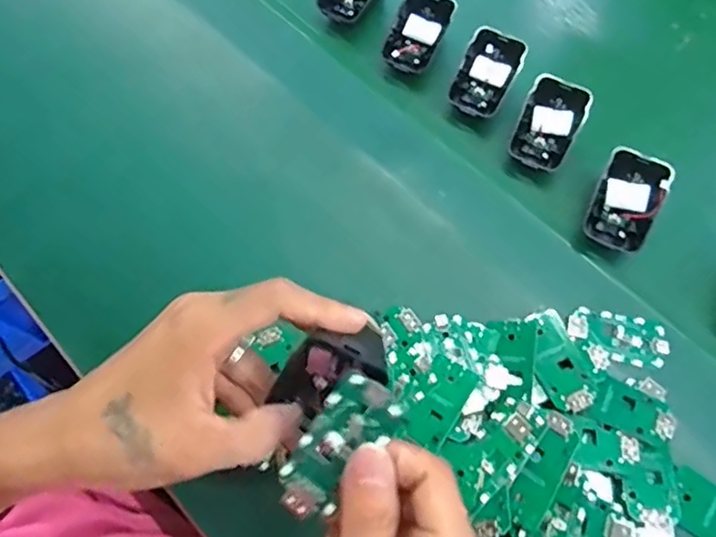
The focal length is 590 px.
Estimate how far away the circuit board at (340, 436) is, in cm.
25.7
